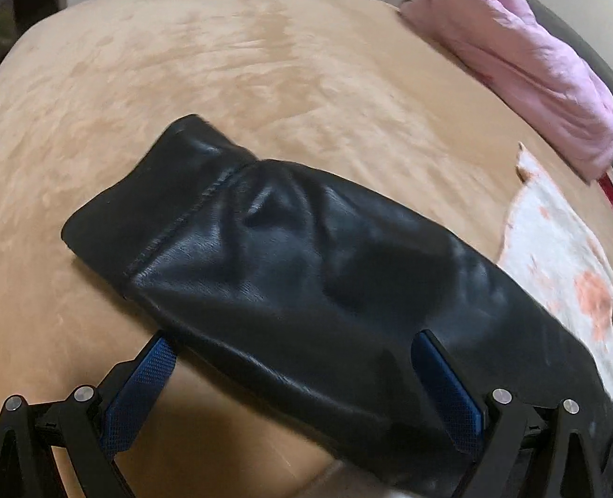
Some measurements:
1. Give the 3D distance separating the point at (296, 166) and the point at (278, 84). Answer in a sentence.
The distance from the point at (296, 166) to the point at (278, 84) is 5.8 in.
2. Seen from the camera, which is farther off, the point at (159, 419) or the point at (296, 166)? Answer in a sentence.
Checking the point at (159, 419) against the point at (296, 166), the farther from the camera turns out to be the point at (296, 166).
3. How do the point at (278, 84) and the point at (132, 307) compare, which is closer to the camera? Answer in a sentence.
Checking the point at (278, 84) against the point at (132, 307), the one with less depth is the point at (132, 307).
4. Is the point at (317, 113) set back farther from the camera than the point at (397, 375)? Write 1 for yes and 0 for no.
1
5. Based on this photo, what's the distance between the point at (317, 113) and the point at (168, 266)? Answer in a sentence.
The point at (168, 266) lies at a distance from the point at (317, 113) of about 7.5 in.
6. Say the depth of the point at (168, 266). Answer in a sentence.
Looking through the camera, the point at (168, 266) is about 4.1 in away.
